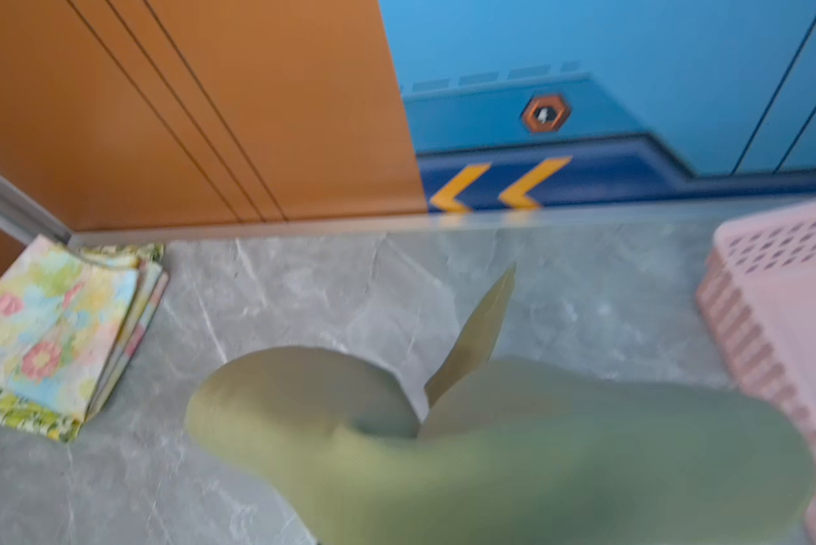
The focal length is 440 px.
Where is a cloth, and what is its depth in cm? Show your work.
Position in the image: (32, 340)
Opposite edges: (10, 391), (66, 249)
Size in pixels = √((66 − 10)² + (391 − 249)²) = 153 px
Physical size ≈ 18.4 cm
Distance from the camera = focal length × physical size ÷ size in pixels = 440 × 18.4 ÷ 153 = 52.9 cm
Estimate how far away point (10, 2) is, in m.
0.401
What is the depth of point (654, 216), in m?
0.465
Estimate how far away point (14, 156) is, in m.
0.583
